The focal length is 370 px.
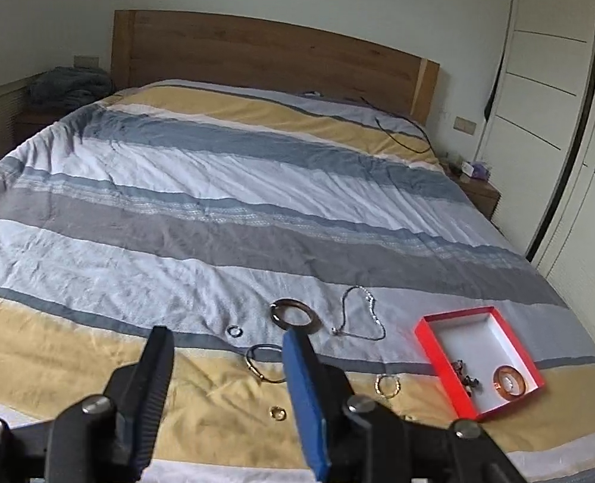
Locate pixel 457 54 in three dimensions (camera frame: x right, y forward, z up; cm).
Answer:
(103.4, 187.6, 111.4)

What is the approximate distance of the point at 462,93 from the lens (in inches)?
79.29

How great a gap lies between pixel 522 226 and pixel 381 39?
1287mm

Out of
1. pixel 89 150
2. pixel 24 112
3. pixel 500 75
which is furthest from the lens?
pixel 500 75

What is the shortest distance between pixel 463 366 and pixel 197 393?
1.444 ft

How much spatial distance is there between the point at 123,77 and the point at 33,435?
6.977ft

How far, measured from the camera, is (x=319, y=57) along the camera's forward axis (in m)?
1.802

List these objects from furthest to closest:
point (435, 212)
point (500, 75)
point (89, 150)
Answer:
point (500, 75) > point (435, 212) > point (89, 150)

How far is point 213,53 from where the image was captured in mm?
1731

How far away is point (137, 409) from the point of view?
7.4 cm

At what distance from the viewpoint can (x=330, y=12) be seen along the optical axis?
171.0 cm

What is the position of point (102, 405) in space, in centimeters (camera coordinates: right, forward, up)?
(-4.4, 7.1, -4.0)

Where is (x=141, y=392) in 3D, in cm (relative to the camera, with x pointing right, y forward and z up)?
(-3.8, 8.1, -3.9)

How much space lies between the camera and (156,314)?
0.497 metres

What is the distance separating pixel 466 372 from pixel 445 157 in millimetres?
1925

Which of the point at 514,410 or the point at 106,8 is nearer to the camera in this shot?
the point at 514,410

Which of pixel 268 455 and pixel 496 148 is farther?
pixel 496 148

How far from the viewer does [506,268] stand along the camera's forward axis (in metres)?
0.896

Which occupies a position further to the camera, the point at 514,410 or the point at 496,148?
the point at 496,148

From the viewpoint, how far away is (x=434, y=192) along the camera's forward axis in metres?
1.323

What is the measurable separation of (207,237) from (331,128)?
108.4 centimetres

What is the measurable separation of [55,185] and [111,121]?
0.622 metres

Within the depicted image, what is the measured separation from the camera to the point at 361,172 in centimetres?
126.9
